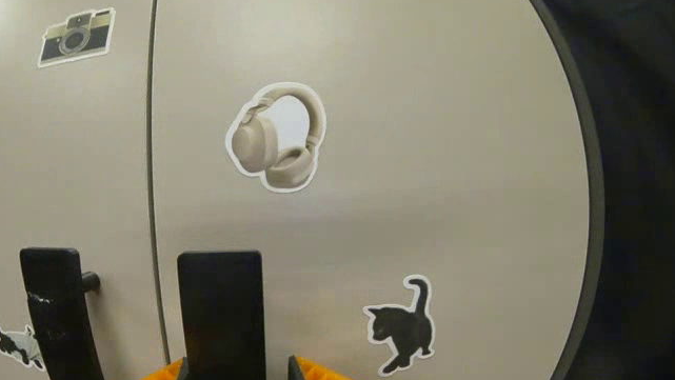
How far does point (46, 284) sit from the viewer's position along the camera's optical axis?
9.1 cm

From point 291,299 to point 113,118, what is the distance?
0.444 feet

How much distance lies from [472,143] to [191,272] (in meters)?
0.155

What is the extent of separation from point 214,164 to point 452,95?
0.133 m

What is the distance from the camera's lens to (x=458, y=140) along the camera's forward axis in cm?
17.2

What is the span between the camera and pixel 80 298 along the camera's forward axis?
98 mm

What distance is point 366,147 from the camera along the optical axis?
0.531 ft

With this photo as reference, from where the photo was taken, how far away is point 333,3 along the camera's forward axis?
0.165 meters

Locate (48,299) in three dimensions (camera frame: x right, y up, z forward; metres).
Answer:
(-0.111, -0.051, 0.090)

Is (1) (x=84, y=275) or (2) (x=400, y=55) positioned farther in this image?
(2) (x=400, y=55)

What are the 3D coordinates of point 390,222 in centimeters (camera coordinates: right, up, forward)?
(2.6, -1.7, 16.2)

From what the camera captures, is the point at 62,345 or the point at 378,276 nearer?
the point at 62,345

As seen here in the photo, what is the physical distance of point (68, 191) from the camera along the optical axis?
129mm

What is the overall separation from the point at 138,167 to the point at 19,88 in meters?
0.106

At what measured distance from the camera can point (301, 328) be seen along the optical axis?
0.151m

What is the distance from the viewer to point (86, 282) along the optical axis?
0.119 meters

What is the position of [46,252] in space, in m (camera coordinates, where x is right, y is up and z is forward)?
(-0.109, -0.027, 0.091)

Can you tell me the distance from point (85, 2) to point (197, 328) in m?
0.221

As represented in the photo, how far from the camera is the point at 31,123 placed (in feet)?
0.410

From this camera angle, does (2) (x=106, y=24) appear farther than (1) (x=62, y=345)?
Yes
